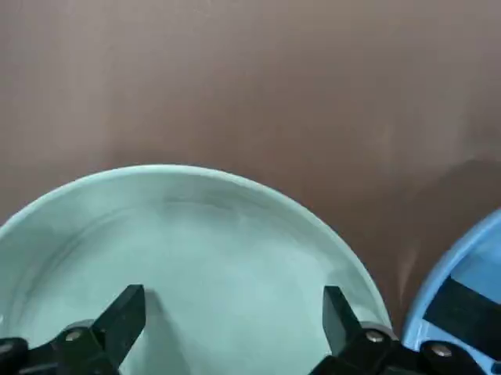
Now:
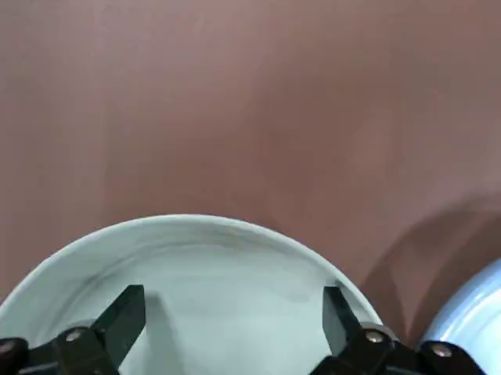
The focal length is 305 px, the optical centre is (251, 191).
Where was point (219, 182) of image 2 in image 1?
[190, 124]
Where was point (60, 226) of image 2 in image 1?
[25, 175]
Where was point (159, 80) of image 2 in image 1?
[120, 13]
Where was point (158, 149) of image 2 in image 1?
[123, 90]
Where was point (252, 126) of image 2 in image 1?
[223, 62]
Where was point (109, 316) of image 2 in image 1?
on the gripper
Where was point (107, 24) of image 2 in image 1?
out of view
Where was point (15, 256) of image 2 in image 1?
out of view
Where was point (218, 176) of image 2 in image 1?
[189, 118]
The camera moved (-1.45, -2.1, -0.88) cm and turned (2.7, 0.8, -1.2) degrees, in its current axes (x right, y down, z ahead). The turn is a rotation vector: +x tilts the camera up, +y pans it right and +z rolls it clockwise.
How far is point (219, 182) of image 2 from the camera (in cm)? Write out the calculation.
Same point in image 1: (190, 124)
Lens distortion: small
Without the rotation = (190, 124) rotated by (-2.7, -0.8, 1.2) degrees = (187, 137)
Shift in y = 137 - 182 = -45 px
Pixels from centre = 137 - 191 = -54 px
Depth = (focal length * move down - pixels from centre * move ahead) / shift = (305 * (-2.1) - (-54) * (-0.88)) / (-45) = (-640.5 - 47.52) / (-45) = -688.02 / (-45) = 15.3 cm
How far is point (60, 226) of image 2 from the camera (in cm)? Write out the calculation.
Same point in image 1: (25, 175)
Lens distortion: small
Without the rotation = (25, 175) rotated by (-2.7, -0.8, 1.2) degrees = (19, 184)
Shift in y = 184 - 226 = -42 px
Pixels from centre = 184 - 191 = -7 px
Depth = (focal length * move down - pixels from centre * move ahead) / shift = (305 * (-2.1) - (-7) * (-0.88)) / (-42) = (-640.5 - 6.16) / (-42) = -646.66 / (-42) = 15.4 cm
